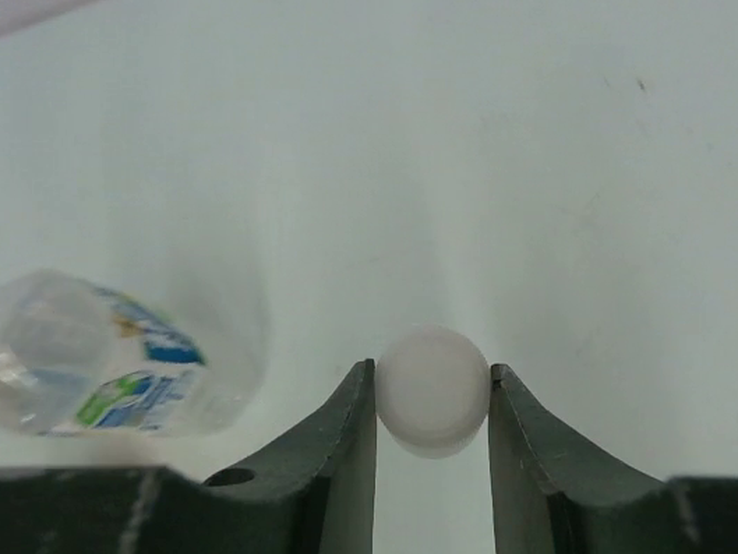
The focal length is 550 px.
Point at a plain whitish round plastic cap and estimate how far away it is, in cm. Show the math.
Location: (431, 376)
Edges: (433, 327), (433, 457)
Size in the image = 457 - 327 = 130 px
Real size ≈ 3.5 cm
Depth = focal length × real size / size in the image = 550 × 3.5 / 130 = 14.8 cm
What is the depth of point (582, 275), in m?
0.335
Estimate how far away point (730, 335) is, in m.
0.312
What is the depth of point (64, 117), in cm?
45.0
